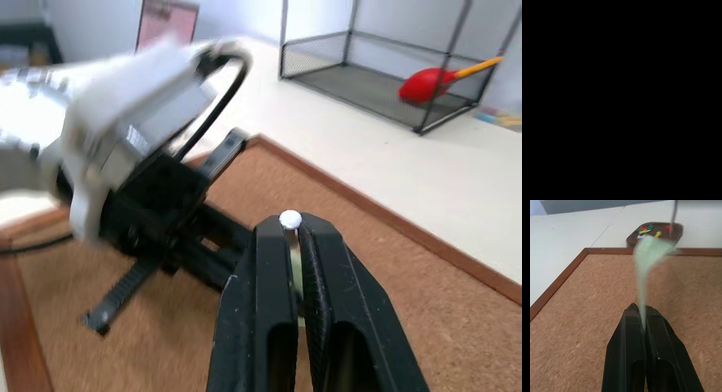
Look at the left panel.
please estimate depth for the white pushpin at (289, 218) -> 3.7 in
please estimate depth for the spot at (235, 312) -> 2.4 in
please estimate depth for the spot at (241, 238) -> 6.8 in
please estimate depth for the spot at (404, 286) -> 9.0 in
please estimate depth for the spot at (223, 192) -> 12.2 in
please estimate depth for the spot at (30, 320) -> 7.8 in
